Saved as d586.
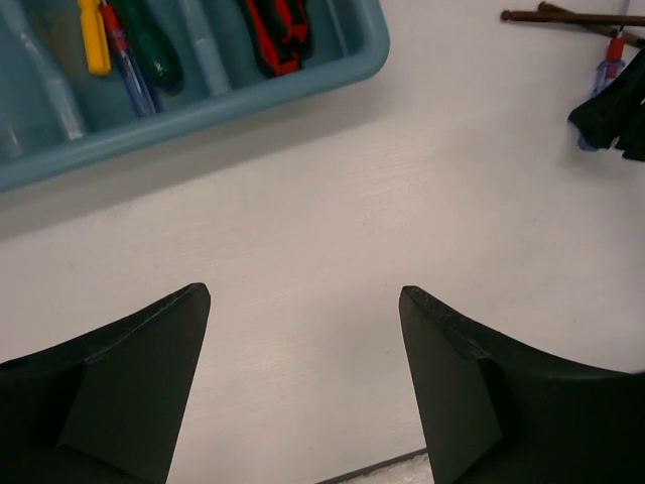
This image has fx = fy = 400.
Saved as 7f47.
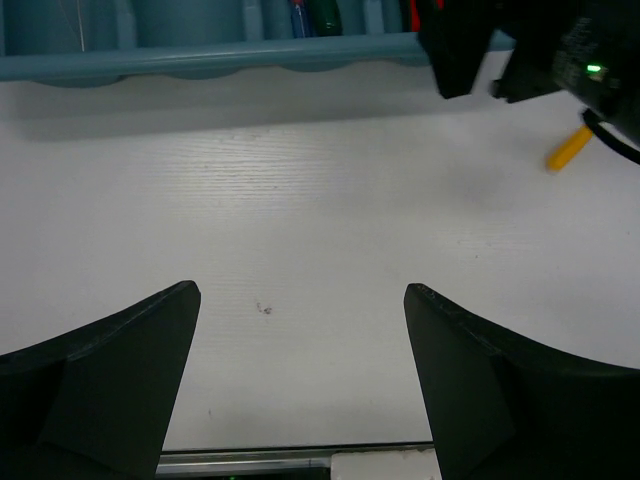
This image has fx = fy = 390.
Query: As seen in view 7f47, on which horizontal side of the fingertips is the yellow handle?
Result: Right.
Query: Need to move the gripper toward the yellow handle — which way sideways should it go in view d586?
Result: Left.
